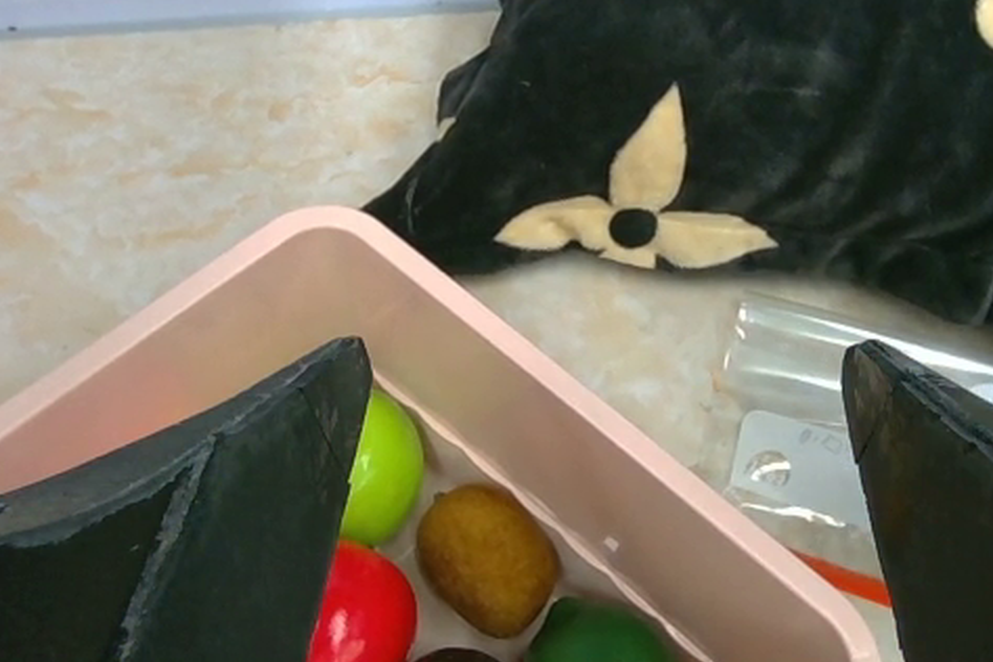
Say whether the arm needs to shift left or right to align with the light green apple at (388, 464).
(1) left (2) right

(1) left

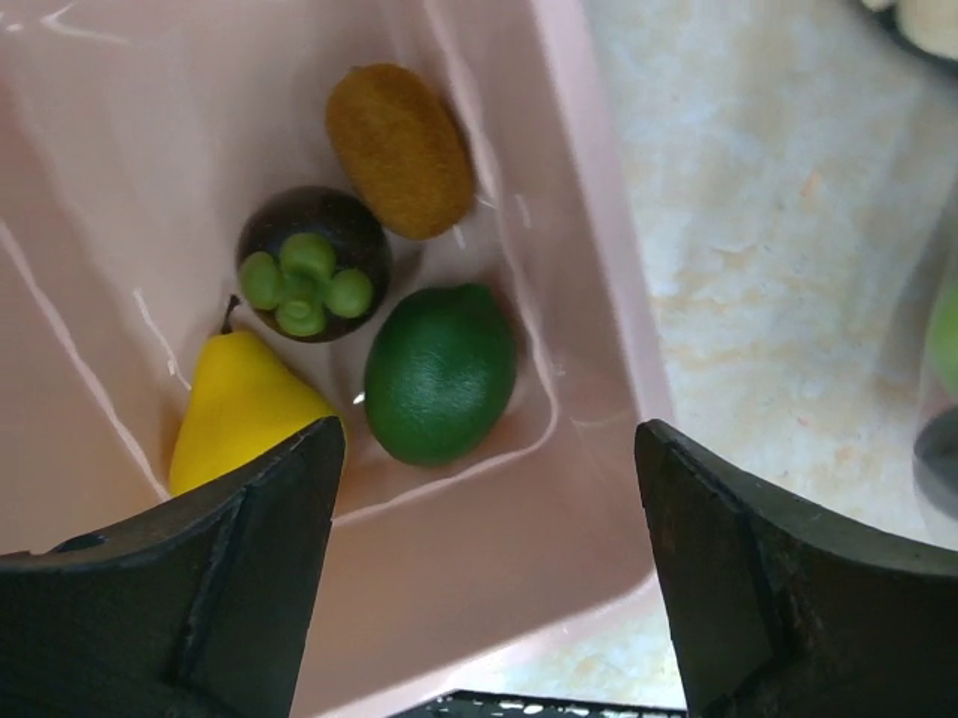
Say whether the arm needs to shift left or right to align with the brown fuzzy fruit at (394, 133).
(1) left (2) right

(1) left

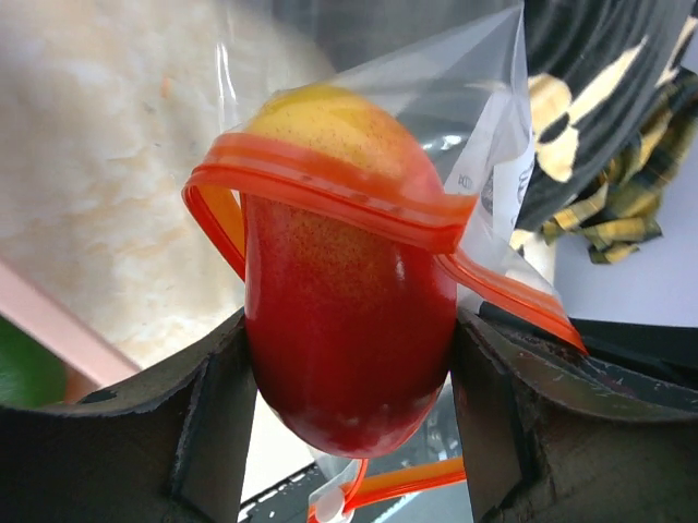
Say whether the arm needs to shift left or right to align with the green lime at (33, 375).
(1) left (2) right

(1) left

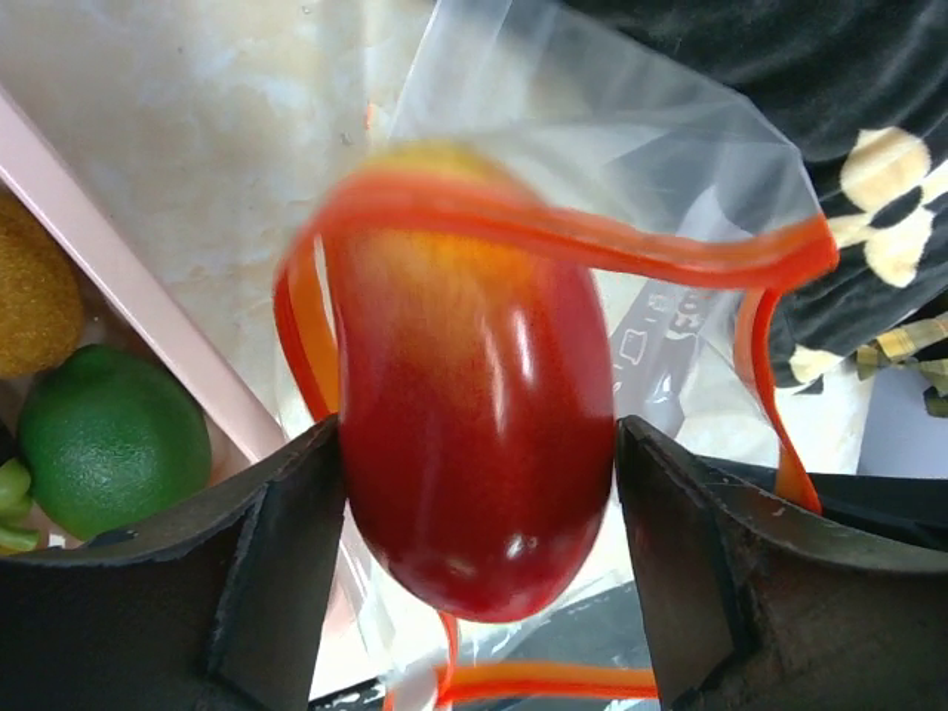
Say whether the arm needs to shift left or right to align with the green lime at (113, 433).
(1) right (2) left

(2) left

